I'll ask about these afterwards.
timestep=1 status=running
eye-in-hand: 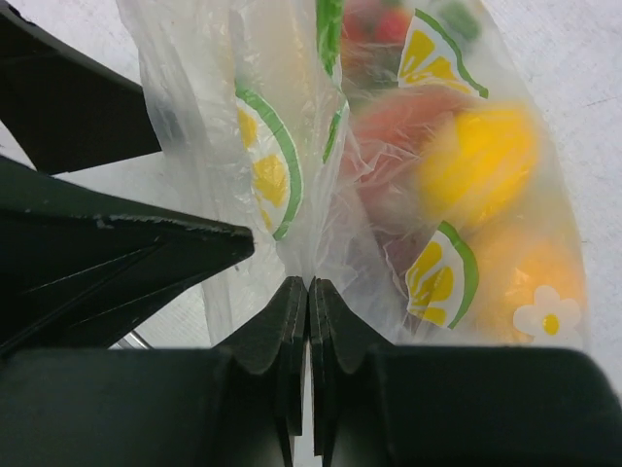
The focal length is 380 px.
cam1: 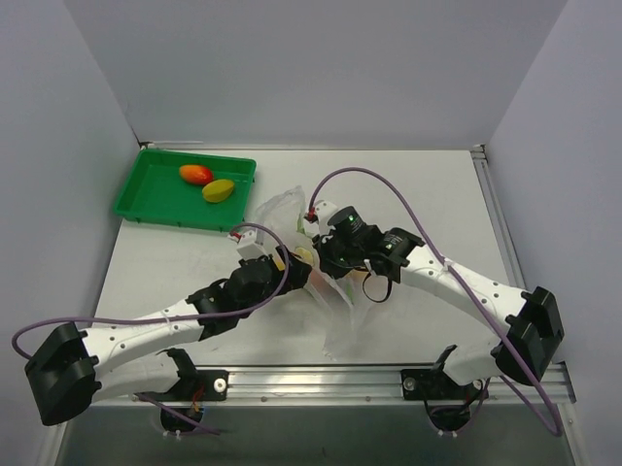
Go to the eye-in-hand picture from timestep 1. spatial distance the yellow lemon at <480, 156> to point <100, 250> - 22 centimeters.
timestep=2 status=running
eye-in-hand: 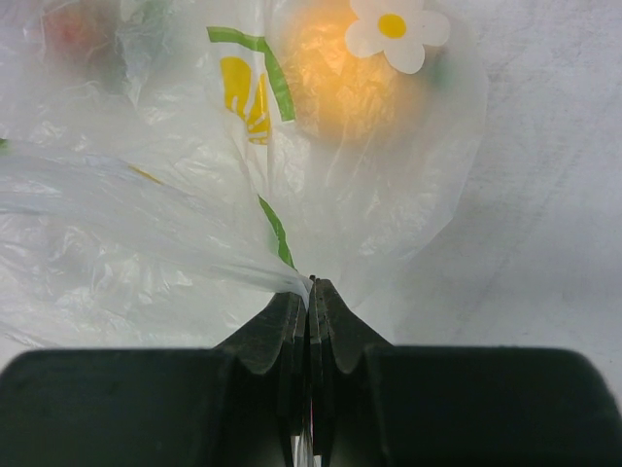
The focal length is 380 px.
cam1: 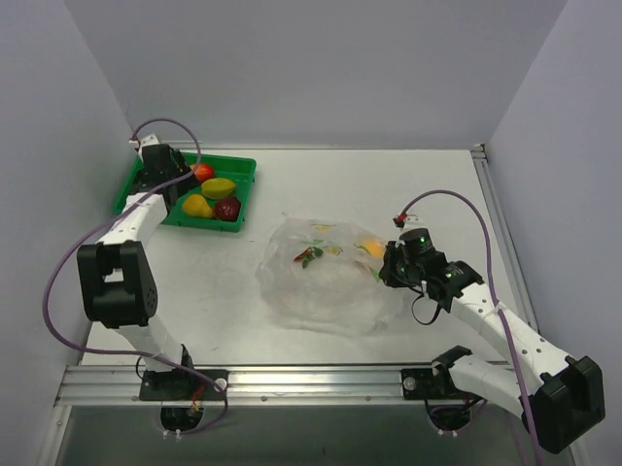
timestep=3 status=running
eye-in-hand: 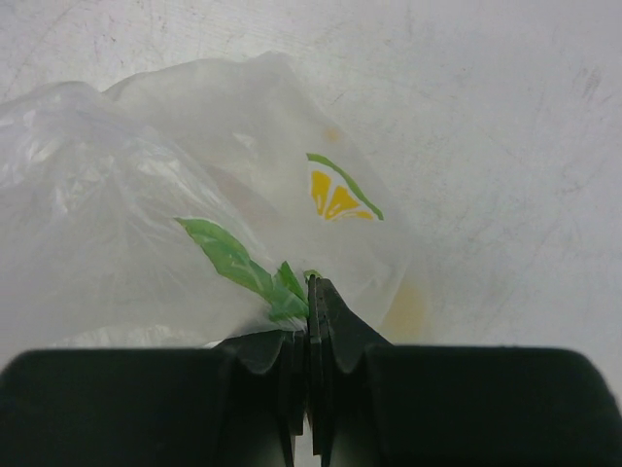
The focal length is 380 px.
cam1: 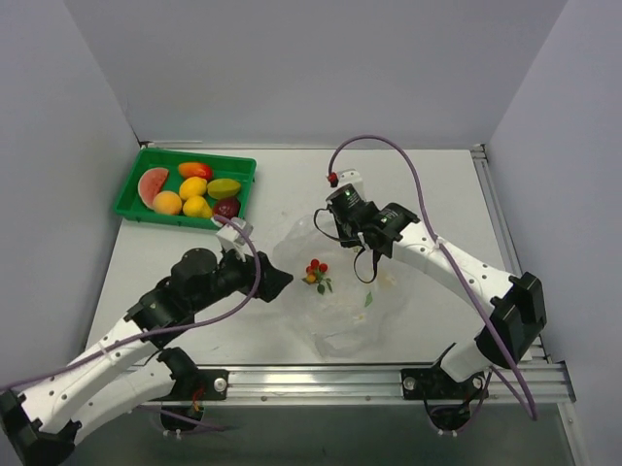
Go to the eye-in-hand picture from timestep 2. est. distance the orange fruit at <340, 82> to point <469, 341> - 19 centimeters.
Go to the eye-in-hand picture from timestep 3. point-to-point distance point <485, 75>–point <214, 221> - 25 centimeters.
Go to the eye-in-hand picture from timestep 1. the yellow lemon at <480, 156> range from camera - 24 centimeters.
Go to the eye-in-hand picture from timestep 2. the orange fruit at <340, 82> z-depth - 26 centimeters.
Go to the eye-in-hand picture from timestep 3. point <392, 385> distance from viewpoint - 3 centimeters.
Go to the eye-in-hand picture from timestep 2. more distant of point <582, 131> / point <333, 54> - Point <333, 54>.
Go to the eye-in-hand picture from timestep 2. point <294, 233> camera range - 27 centimeters.
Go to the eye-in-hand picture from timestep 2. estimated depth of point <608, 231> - 21 centimeters.
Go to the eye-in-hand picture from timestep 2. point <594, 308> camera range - 22 centimeters.
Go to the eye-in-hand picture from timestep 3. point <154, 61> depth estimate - 30 centimeters.
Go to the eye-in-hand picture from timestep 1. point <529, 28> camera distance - 26 centimeters.
